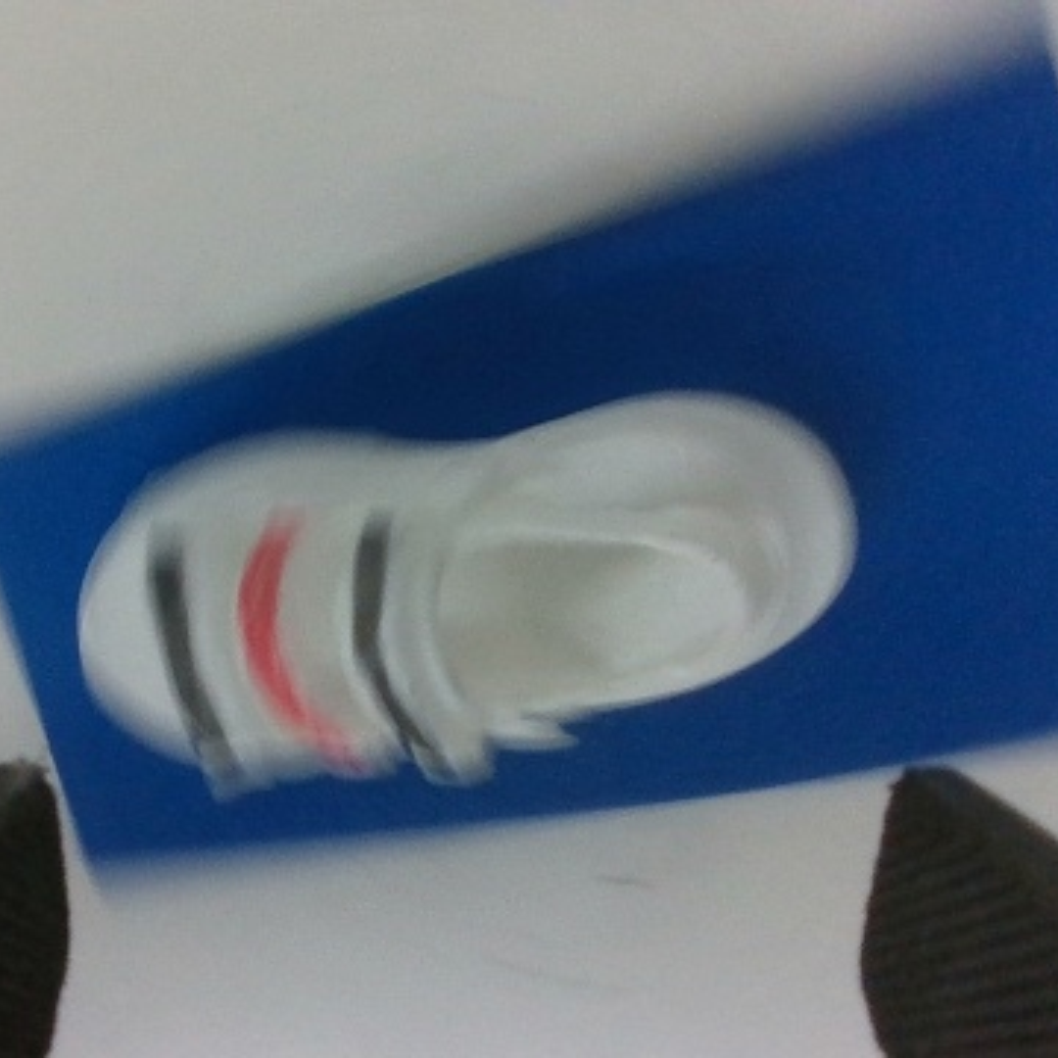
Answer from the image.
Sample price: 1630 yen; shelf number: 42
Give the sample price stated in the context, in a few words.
1630 yen

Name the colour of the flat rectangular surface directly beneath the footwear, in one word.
Blue

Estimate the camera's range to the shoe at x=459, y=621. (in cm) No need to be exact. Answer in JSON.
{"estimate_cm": 21}

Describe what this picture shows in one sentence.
A white shoe with dark and red stripes across its straps rests on a blue rectangle over a pale surface, with two dark ribbed gripper fingers at the lower edges.

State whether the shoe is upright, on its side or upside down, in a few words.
Upright, with its opening facing up

